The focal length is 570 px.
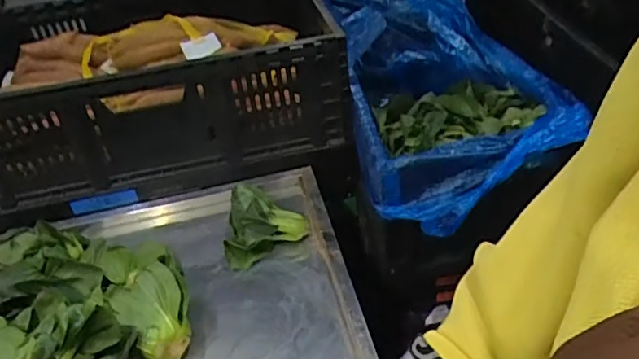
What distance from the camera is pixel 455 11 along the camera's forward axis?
1106 mm

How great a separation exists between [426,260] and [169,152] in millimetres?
416

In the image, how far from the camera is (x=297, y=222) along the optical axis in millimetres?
807

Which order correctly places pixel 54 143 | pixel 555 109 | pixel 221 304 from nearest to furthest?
1. pixel 221 304
2. pixel 54 143
3. pixel 555 109

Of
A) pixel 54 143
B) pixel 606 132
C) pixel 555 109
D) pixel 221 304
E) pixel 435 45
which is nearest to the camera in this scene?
pixel 606 132

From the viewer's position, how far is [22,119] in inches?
31.17

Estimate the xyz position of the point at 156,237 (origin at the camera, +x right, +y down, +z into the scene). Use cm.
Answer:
(-25.1, 8.9, 88.0)

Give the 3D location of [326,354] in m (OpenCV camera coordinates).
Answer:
(0.009, 0.208, 0.673)

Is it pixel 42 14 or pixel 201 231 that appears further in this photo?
pixel 42 14

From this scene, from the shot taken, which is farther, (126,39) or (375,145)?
(126,39)

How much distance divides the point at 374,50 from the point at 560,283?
85.2 centimetres

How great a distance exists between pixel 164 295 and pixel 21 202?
0.329 meters

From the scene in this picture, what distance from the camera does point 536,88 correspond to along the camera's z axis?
1030 mm

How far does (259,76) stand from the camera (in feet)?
2.724

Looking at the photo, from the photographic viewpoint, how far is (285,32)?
3.327ft

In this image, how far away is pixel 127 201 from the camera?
2.901ft

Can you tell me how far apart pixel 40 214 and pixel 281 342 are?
1.451ft

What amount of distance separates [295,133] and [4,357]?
1.658 feet

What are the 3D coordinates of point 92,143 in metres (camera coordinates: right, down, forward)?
(-0.333, -0.052, 0.844)

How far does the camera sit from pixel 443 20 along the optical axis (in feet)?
3.606

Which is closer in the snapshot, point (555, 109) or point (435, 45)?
point (555, 109)

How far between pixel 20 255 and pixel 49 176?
0.136 m

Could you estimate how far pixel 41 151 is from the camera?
0.827 meters
